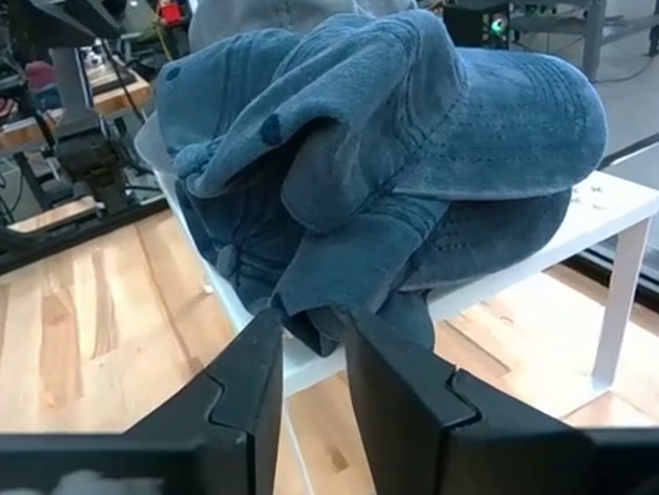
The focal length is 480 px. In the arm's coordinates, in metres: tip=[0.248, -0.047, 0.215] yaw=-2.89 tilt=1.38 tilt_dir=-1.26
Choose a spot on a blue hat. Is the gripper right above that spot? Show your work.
Blue hat: pixel (383, 151)
Where the gripper would land: below the image
Offset right in the image ≈ 0.028 m
Offset up in the image ≈ 0.073 m
Image right, in the arm's axes = (cos(yaw), sin(yaw)) = (cos(-2.89), sin(-2.89)) = (-0.969, -0.249)
Image up, in the arm's axes = (-sin(yaw), cos(yaw)) = (0.249, -0.969)
Move = offset right × image right + offset up × image up = 0.028 × (-0.969, -0.249) + 0.073 × (0.249, -0.969) = (-0.009, -0.078) m
New position = tip + move = (0.248, -0.047) + (-0.009, -0.078) = (0.239, -0.125) m
Distance to move = √((-0.009)² + (-0.078)²) = 0.079 m
Lined up (within 0.02 m)? 0.079 ≥ 0.02, so no
